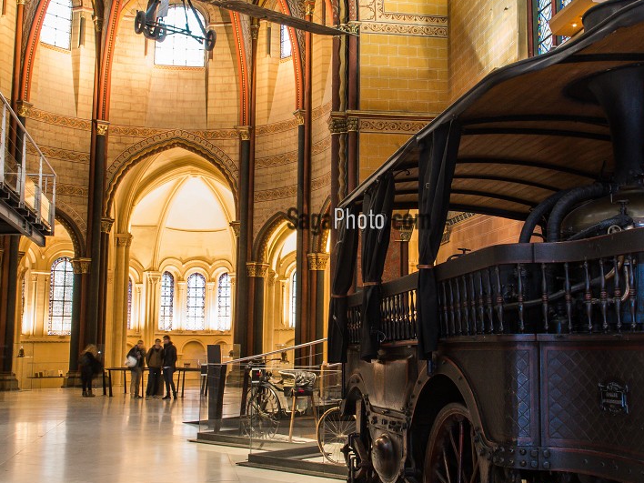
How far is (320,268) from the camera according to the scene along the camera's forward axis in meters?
23.4

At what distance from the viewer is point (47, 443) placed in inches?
449

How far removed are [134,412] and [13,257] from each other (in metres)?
9.16

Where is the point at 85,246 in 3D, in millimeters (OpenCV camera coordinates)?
(-6950, 152, 25506)

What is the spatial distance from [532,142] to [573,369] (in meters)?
1.81

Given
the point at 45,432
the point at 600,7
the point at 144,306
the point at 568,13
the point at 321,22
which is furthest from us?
the point at 144,306

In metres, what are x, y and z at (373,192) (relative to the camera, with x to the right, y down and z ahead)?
(0.31, -0.30, 5.10)

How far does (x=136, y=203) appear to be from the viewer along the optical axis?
95.3 ft

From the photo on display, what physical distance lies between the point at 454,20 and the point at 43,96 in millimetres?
13476

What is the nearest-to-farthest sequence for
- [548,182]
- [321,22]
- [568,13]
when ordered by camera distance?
[548,182] < [568,13] < [321,22]

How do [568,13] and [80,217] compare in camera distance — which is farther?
[80,217]

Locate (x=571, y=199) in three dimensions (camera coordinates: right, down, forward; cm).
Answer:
(113, -19, 382)

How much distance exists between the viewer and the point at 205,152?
26.8m

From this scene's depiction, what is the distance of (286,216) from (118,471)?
1654cm

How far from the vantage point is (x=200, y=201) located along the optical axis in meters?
33.3

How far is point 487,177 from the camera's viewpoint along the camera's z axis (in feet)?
17.4

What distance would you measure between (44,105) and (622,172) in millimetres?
23993

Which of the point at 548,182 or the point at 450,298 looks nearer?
the point at 450,298

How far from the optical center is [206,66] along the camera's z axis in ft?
89.5

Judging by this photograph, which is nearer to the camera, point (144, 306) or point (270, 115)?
point (270, 115)

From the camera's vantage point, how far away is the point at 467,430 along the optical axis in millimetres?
3815

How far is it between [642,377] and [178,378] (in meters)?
27.5

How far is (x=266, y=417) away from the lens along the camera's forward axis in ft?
36.3
